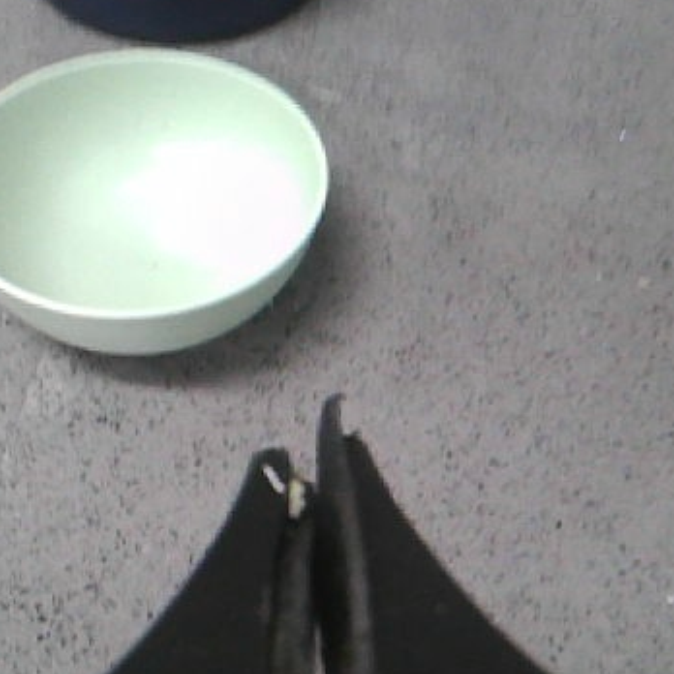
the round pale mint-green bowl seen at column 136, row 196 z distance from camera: 397 millimetres
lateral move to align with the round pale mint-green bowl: 71 millimetres to the left
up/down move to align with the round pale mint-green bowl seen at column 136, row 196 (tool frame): 44 millimetres down
